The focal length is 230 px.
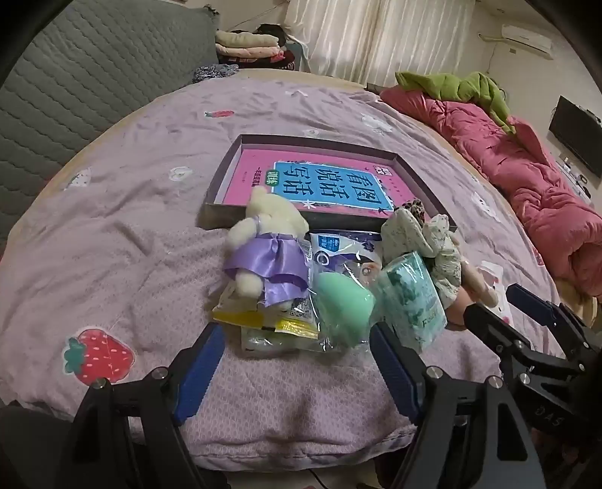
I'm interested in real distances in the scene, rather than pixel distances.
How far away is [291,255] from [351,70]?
2948mm

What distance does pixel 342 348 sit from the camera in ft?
0.51

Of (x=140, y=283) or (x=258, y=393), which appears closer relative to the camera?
(x=258, y=393)

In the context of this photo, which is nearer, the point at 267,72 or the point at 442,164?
the point at 442,164

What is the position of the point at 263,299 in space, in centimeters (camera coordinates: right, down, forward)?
(-2.3, 3.4, 13.9)

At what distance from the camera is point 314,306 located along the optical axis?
0.543 feet

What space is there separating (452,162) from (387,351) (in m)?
0.61

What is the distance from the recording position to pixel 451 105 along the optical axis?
73.7cm

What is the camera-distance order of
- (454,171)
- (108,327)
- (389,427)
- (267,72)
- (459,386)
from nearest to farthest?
(459,386), (389,427), (108,327), (454,171), (267,72)

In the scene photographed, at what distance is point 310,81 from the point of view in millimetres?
1087

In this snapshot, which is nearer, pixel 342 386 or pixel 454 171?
pixel 342 386

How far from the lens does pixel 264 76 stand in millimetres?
1168

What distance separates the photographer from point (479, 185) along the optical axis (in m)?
0.44

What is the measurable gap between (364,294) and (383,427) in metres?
0.11

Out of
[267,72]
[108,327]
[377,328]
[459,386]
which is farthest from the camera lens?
[267,72]

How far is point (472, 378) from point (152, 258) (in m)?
0.35

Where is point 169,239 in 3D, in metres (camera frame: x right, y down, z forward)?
(-0.142, -0.008, 0.223)

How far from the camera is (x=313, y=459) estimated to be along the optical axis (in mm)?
117

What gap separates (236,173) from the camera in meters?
0.33

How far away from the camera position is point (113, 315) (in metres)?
0.17

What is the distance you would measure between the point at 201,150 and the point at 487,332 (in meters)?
0.48

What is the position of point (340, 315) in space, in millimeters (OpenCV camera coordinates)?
(27, 48, 152)

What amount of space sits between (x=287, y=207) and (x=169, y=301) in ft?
0.45
